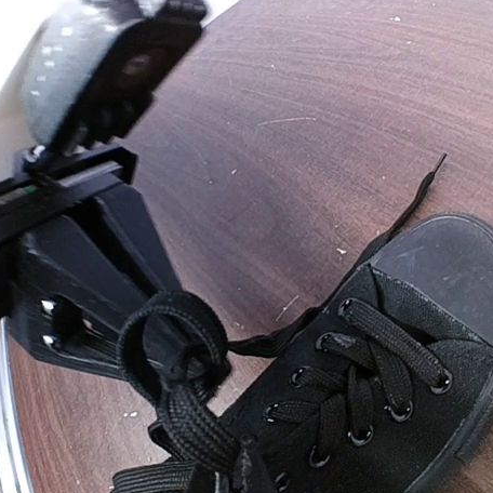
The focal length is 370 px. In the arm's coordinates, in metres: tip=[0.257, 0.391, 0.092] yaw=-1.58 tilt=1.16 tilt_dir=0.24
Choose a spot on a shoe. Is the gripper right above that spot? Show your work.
Shoe: at (382, 390)
Where the gripper would land: (230, 449)
Offset right in the image ~ 0.040 m
Offset up in the image ~ 0.017 m
Image right, in the arm's axes = (cos(yaw), sin(yaw)) = (cos(-1.58), sin(-1.58)) = (-0.009, -1.000)
Image up, in the arm's axes = (-sin(yaw), cos(yaw)) = (1.000, -0.009)
Move = offset right * image right + offset up * image up = 0.040 * (-0.009, -1.000) + 0.017 * (1.000, -0.009) = (0.017, -0.040) m
Goal = tip + move = (0.257, 0.391) + (0.017, -0.040) = (0.274, 0.351) m
Distance to move = sqrt(0.017**2 + (-0.040)**2) = 0.043 m
Lined up (within 0.02 m)? 0.043 >= 0.02, so no
